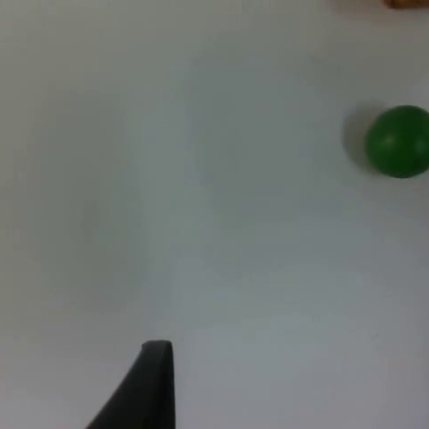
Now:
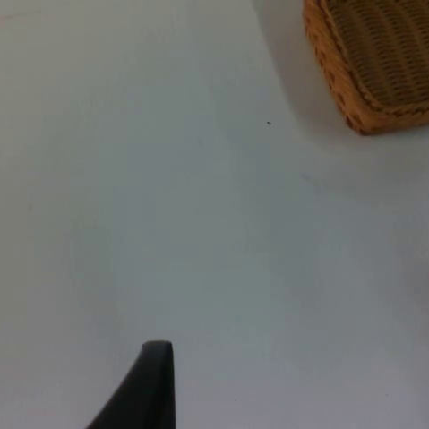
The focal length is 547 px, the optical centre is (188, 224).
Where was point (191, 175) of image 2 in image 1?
[164, 48]
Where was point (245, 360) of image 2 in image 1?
[222, 296]
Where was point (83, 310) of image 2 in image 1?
[16, 230]
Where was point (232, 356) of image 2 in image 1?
[207, 291]
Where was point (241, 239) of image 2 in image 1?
[226, 142]
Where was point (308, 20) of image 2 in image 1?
out of view
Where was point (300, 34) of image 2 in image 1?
out of view
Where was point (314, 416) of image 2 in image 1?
[298, 360]
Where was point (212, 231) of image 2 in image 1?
[190, 129]
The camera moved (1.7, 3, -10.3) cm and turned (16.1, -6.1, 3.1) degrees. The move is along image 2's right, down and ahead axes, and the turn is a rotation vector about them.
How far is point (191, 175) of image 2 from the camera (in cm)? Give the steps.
In image 1: (164, 48)
Lens distortion: small
Without the rotation = (164, 48) rotated by (-16.1, 6.1, -3.1) degrees = (217, 207)
Shift in y = 207 - 175 = 32 px
Pixels from centre = 207 - 224 = -17 px
Depth = (focal length · move down - pixels from centre · move ahead) / shift = (547 · 3 - (-17) · (-10.3)) / 32 = (1641 - 175.1) / 32 = 1465.9 / 32 = 45.8 cm
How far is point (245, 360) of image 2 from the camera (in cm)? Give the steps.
In image 1: (222, 296)
Lens distortion: small
Without the rotation = (222, 296) rotated by (-16.1, 6.1, -3.1) degrees = (295, 461)
Shift in y = 461 - 360 = 101 px
Pixels from centre = 461 - 224 = 237 px
Depth = (focal length · move down - pixels from centre · move ahead) / shift = (547 · 3 - 237 · (-10.3)) / 101 = (1641 - (-2441.1)) / 101 = 4082.1 / 101 = 40.4 cm
